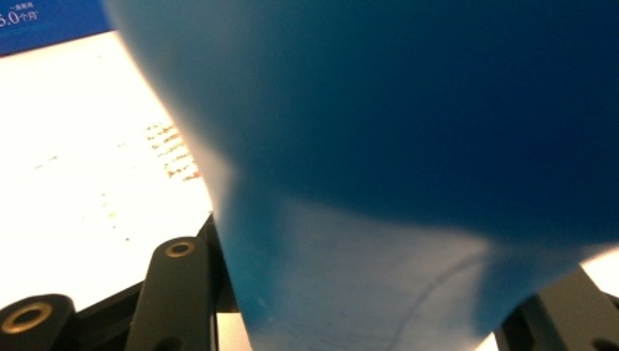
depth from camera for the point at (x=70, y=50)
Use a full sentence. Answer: The camera depth at the point at (x=70, y=50) is 12.7 inches.
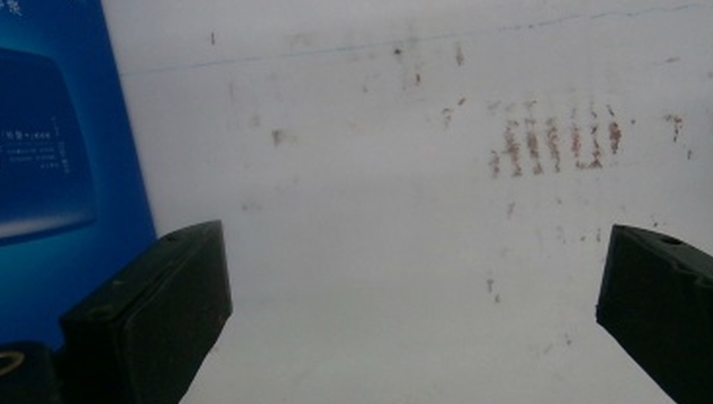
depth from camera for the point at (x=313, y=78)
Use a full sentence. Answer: The camera depth at the point at (x=313, y=78) is 8.7 inches.
